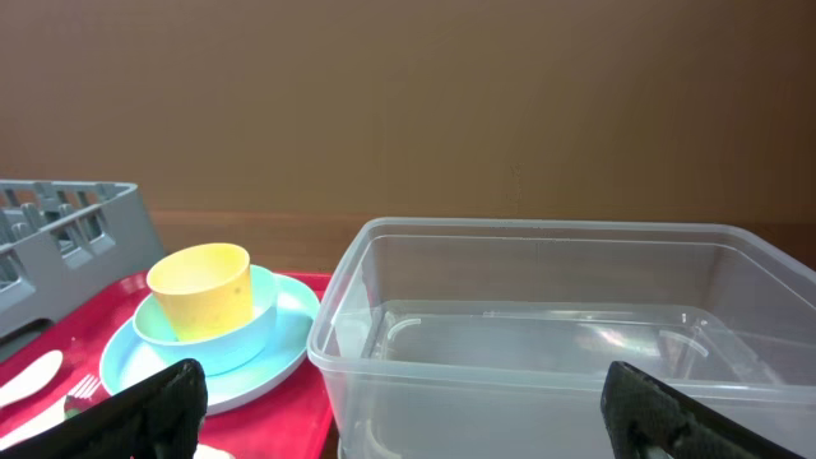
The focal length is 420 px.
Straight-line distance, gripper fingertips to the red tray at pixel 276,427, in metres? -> My estimate: 0.250 m.
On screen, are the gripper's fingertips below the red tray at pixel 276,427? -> No.
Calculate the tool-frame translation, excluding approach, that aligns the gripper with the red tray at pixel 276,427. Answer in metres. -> To center the red tray at pixel 276,427 on the tool axis, the gripper moves 0.094 m to the left and 0.185 m down.
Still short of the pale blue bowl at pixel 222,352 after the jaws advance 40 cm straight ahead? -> No.
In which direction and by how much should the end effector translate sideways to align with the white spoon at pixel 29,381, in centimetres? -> 31.1 cm to the left, more or less.
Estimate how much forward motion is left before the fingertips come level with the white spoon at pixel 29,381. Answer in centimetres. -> 18.2 cm more.
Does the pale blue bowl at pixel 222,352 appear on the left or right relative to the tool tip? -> Going by the photo, left.
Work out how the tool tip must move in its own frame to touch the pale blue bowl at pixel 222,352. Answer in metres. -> The gripper should go 0.141 m to the left, 0.147 m down and 0.175 m forward.
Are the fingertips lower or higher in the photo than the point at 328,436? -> The fingertips are higher in the photo.
